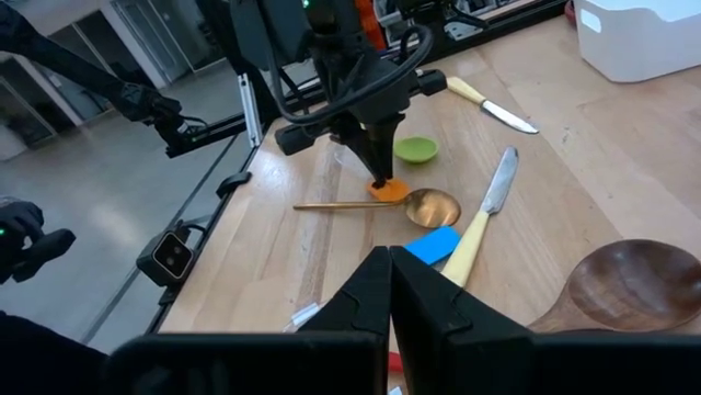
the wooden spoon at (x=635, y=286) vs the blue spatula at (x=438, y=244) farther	The blue spatula
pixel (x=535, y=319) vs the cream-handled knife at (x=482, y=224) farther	The cream-handled knife at (x=482, y=224)
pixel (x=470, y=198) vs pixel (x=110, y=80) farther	Pixel (x=110, y=80)
